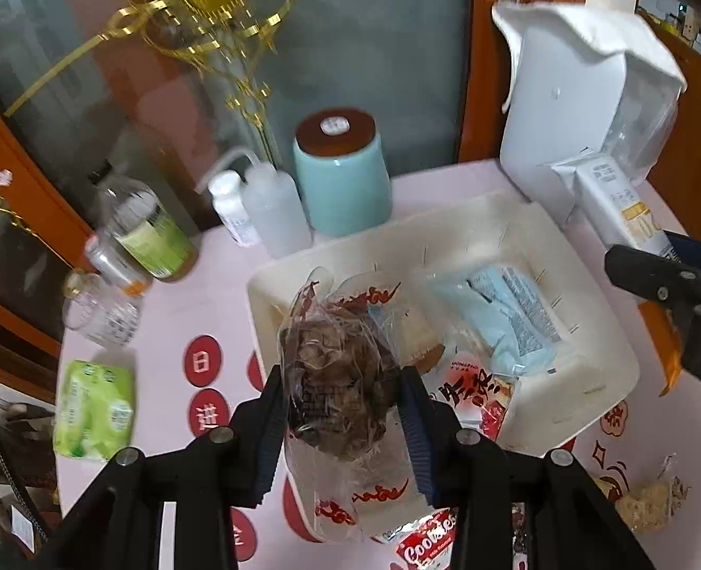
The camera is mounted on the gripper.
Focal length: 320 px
The teal canister at x=342, y=174 lies at roughly 325 mm from the camera.
The segment joining the white kettle at x=568, y=111 and the light blue packet at x=505, y=316 has a length of 238 mm.
The range from the camera to the green packet at x=93, y=410 is 279 mm.
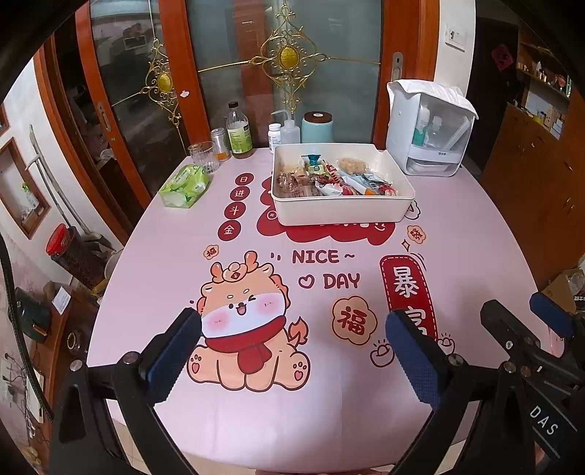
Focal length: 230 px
The white cabinet box at x=428, y=128 lies at roughly 512 mm from the camera.
The segment joining the white cabinet box at x=428, y=128 and the white rectangular bin at x=344, y=209 has a length of 413 mm.
The range from the camera to the green tissue pack at x=185, y=184 is 575 mm.
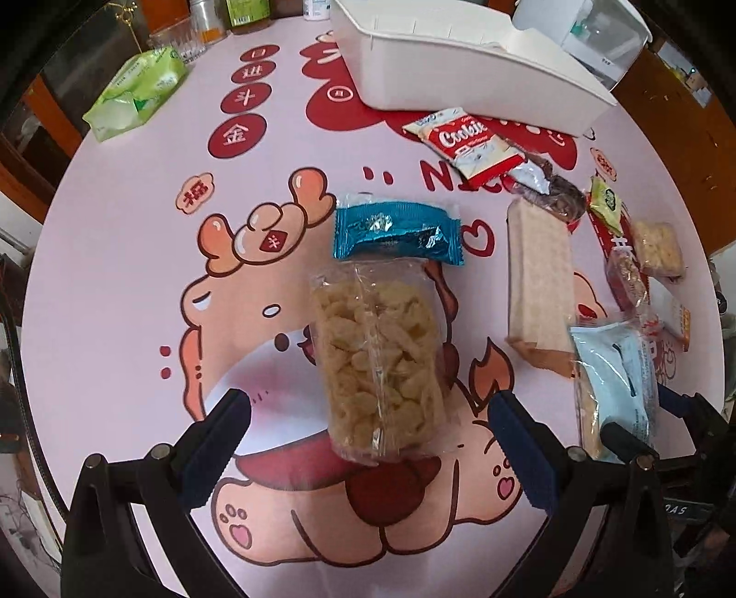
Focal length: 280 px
The spot at pixel x=346, y=414 lies at roughly 124 mm from the camera.
The segment joining the teal foil packet at x=396, y=232 and the long wafer block at x=541, y=281 has a length of 104 mm.
The range from the camera to the teal foil packet at x=396, y=232 is 157 mm.
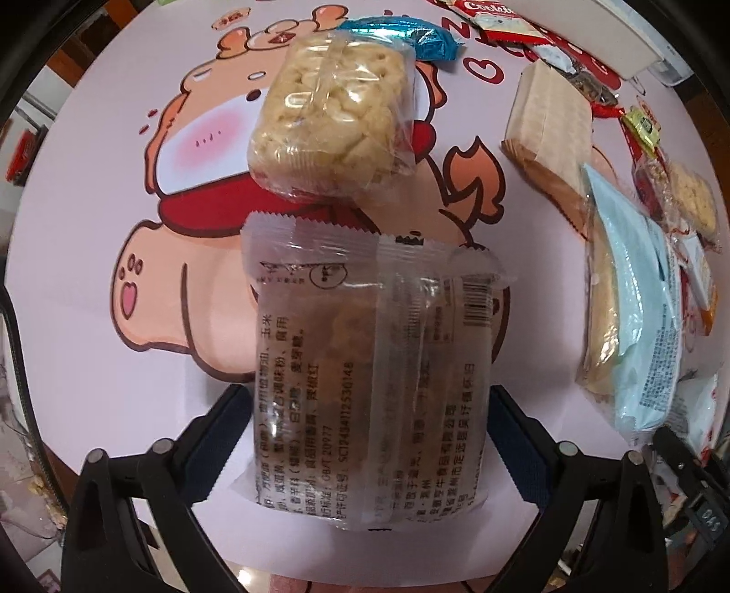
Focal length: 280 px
The spot at pixel x=407, y=366 lies at roughly 77 mm from the camera.
The segment joining the spot at pixel x=425, y=104 and the spot at pixel x=332, y=271 has a length of 114 mm.
The range from the camera to the spot at pixel x=332, y=271 is 81 mm.
